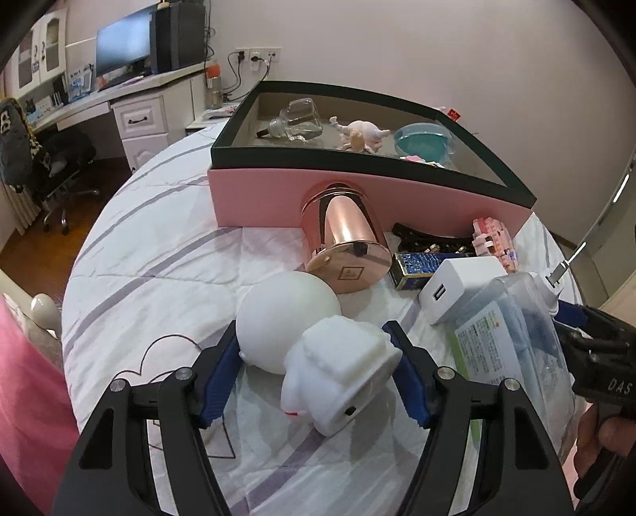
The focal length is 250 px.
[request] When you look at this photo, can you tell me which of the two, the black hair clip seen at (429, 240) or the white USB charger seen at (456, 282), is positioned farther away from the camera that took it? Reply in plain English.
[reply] Ranking the black hair clip seen at (429, 240) and the white USB charger seen at (456, 282) by depth, the farther comes out as the black hair clip.
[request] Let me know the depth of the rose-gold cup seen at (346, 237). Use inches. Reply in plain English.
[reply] From the lens, the rose-gold cup seen at (346, 237) is about 4.4 inches away.
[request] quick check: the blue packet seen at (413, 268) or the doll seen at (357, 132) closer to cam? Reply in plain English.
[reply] For the blue packet seen at (413, 268) versus the doll seen at (357, 132), closer to the camera is the blue packet.
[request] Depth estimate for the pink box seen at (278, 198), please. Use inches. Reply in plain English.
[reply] The estimated depth of the pink box seen at (278, 198) from the camera is 5.8 inches.
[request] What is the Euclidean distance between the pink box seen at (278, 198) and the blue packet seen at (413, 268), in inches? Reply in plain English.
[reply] In the real scene, the pink box seen at (278, 198) and the blue packet seen at (413, 268) are separated by 3.7 inches, point to point.
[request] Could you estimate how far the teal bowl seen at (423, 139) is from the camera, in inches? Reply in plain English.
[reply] The picture puts the teal bowl seen at (423, 139) at a depth of 8.8 inches.
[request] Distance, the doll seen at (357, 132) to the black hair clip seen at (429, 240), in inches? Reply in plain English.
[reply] Measured in 3D, the distance from the doll seen at (357, 132) to the black hair clip seen at (429, 240) is 4.0 inches.
